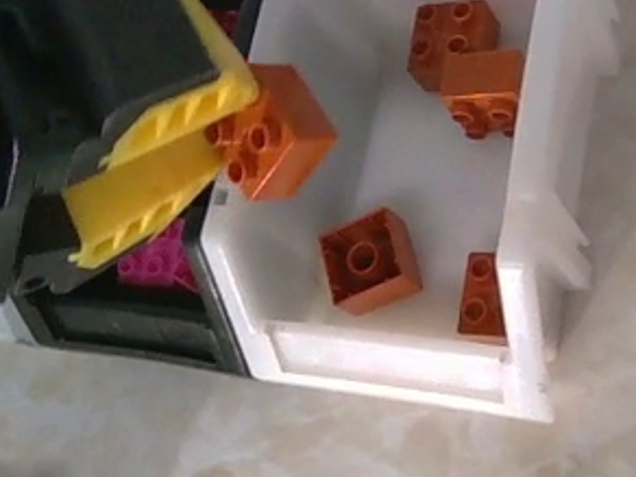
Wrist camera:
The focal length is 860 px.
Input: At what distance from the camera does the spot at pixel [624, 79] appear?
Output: Somewhere near 332 mm.
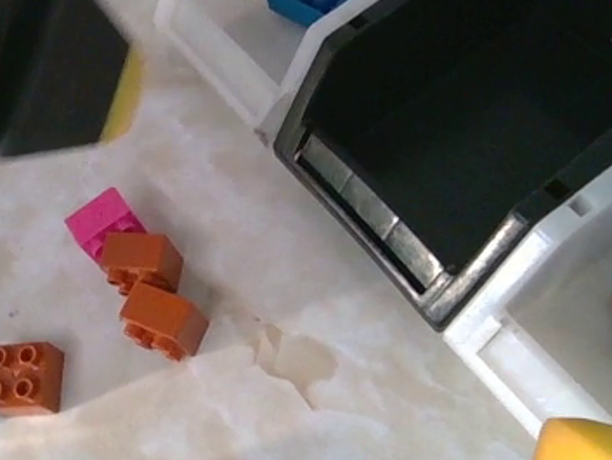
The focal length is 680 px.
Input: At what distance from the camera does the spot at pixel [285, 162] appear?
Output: Somewhere near 338 mm.
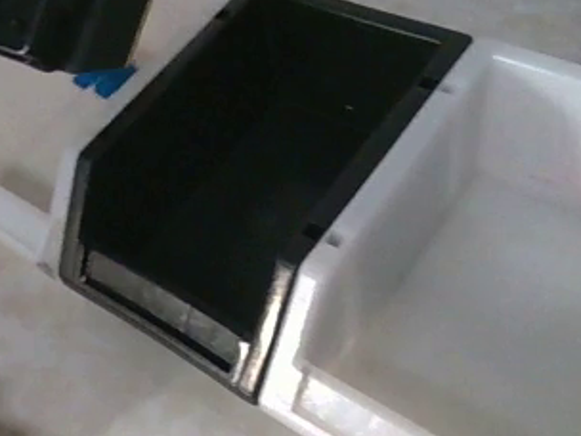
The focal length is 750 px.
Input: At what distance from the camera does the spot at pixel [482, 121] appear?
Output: Somewhere near 358 mm.
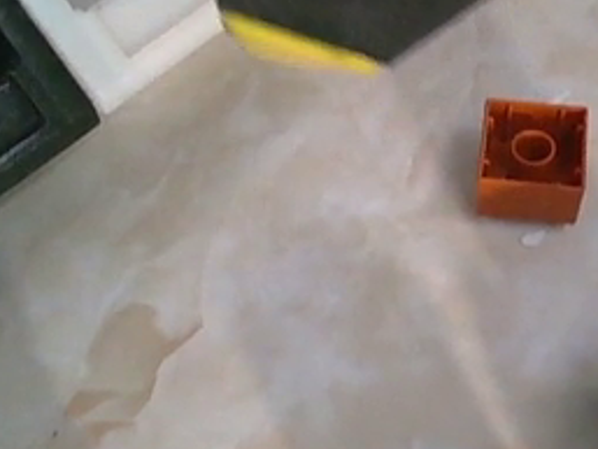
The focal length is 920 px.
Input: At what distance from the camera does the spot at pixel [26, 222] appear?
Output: Somewhere near 306 mm.
